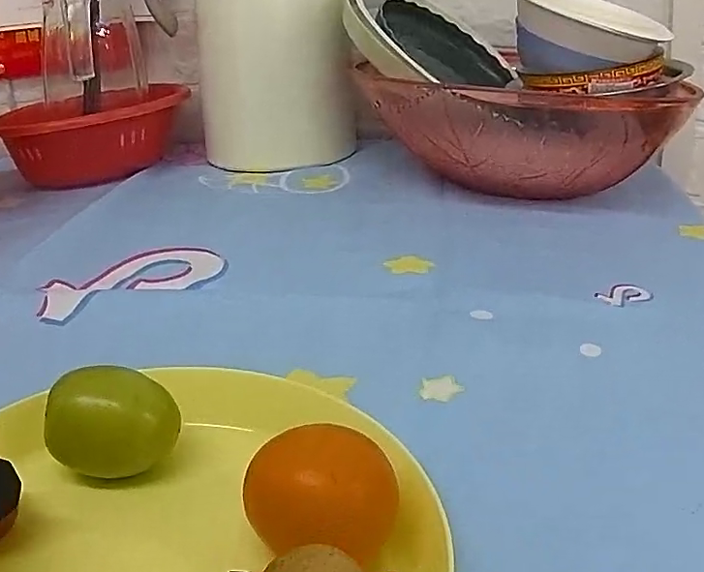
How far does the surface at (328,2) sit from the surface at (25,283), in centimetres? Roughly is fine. Approximately 32 cm.
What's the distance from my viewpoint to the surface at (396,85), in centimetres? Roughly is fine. Approximately 45 cm.
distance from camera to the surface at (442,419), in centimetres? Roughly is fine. Approximately 26 cm.
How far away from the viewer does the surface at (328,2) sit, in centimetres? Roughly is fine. Approximately 55 cm.
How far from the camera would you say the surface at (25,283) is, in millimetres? Approximately 392 mm.
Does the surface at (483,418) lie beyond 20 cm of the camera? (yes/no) Yes.
